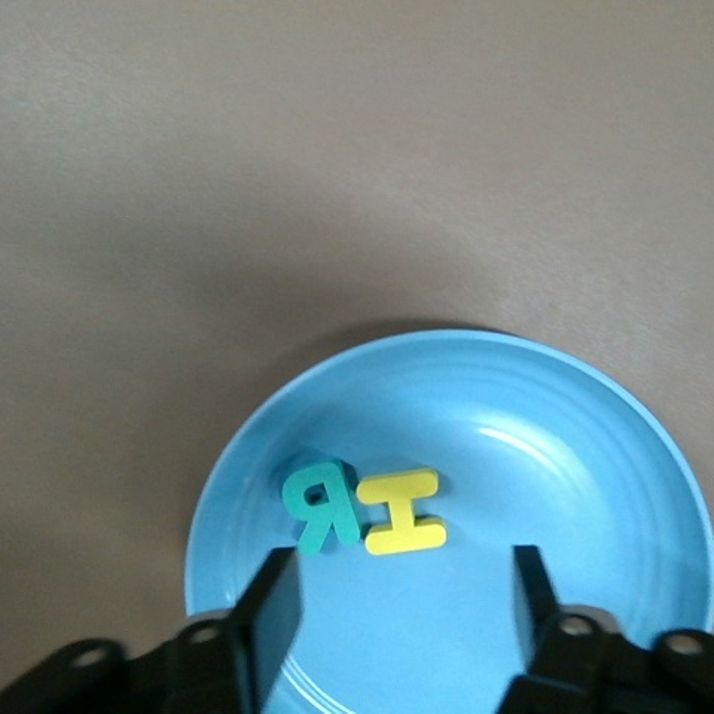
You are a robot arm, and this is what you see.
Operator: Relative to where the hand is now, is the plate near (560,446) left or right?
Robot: right
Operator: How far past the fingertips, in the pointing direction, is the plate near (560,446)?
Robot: 0.062 meters
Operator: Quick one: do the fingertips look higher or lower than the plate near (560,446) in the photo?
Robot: lower
